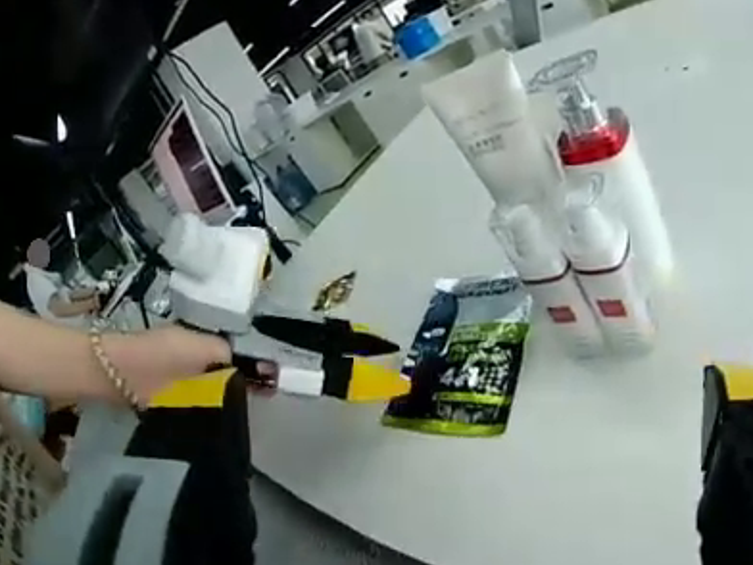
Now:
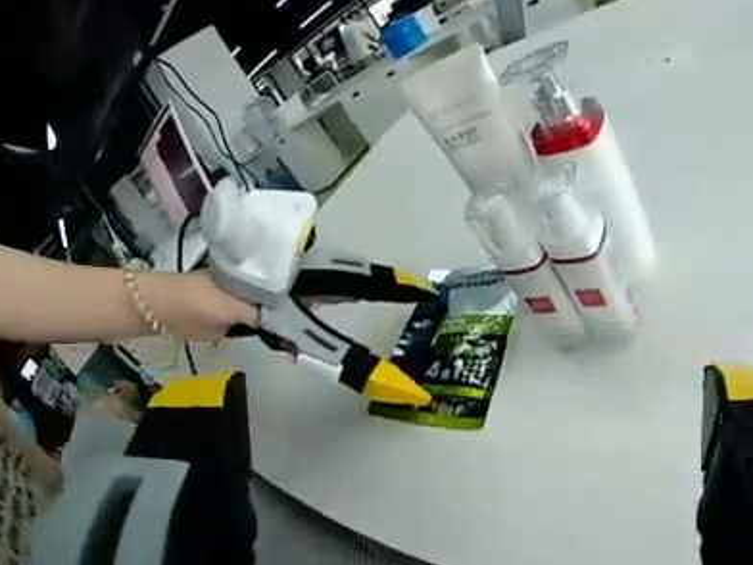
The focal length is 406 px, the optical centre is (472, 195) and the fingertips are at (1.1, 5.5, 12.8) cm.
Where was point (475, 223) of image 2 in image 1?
[500, 233]
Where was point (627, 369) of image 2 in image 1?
[644, 380]
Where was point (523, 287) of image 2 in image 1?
[544, 296]
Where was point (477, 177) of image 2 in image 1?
[501, 186]
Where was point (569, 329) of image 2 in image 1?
[587, 339]
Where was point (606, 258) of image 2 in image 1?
[629, 270]
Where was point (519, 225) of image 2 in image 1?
[543, 236]
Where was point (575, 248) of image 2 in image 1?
[599, 260]
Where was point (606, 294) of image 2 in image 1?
[627, 305]
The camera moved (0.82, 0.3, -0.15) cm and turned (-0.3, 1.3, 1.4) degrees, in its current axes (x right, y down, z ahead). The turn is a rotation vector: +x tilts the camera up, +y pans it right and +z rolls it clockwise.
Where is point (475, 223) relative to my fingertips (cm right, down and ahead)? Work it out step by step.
Match in image 1: (500, 233)
Lens distortion: small
Corrected for the turn = (500, 233) rotated by (0.3, -1.3, -1.4) degrees = (492, 230)
Disparity in x = 492 - 475 = 17 px
Pixels from centre = 492 - 472 = 20 px
Depth = (focal length × move right - pixels from centre × move ahead) / disparity = (406 × 0.82 - 20 × (-0.15)) / 17 = (332.92 - (-3)) / 17 = 335.92 / 17 = 19.8 cm
Right of the camera = (x - centre x) × depth / focal length = (475 - 472) × 19.8 / 406 = 0.1 cm
Down from the camera = (y - centre y) × depth / focal length = (223 - 195) × 19.8 / 406 = 1.4 cm
From the fingertips = (right, down, depth) - fingertips = (0.1, 1.4, 19.8) - (1.1, 5.5, 12.8) = (-1.0, -4.1, 7.0) cm
If I closed now, would that point be between the fingertips? no
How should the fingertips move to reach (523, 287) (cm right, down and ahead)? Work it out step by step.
Match in image 1: (544, 296)
Lens distortion: too large to triangulate
Depth ≈ 21.7 cm
Right of the camera = (x - centre x) × depth / focal length = (523 - 472) × 21.7 / 406 = 2.7 cm
Down from the camera = (y - centre y) × depth / focal length = (287 - 195) × 21.7 / 406 = 4.9 cm
From the fingertips = (right, down, depth) - fingertips = (2.7, 4.9, 21.7) - (1.1, 5.5, 12.8) = (1.6, -0.6, 8.9) cm
If I closed now, would that point be between the fingertips? no
